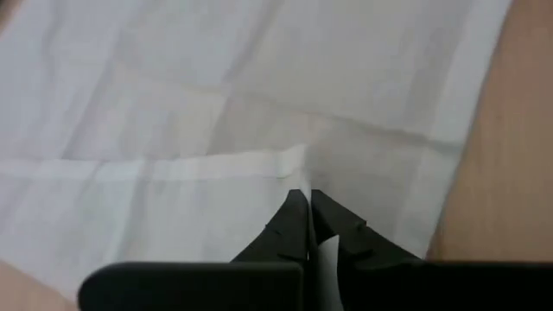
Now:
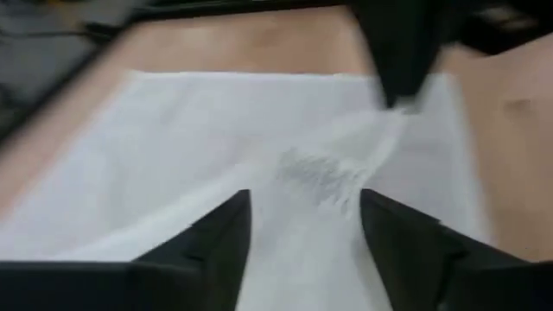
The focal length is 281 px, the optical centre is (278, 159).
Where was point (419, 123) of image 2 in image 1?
out of view
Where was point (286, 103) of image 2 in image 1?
out of view
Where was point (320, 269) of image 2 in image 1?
[361, 38]
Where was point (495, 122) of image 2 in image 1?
out of view
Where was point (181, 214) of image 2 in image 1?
[164, 31]
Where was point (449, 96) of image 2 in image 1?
out of view
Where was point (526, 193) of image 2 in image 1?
out of view
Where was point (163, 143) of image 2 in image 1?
out of view
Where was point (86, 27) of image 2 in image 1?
out of view
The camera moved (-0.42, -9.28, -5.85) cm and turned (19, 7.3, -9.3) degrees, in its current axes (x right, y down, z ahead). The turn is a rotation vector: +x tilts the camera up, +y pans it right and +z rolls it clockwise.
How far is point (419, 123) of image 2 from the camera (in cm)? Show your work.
In image 1: out of view, so can't triangulate
Estimated depth ≈ 29.8 cm
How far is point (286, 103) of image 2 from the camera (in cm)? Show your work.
In image 1: out of view, so can't triangulate
Estimated depth ≈ 35.6 cm
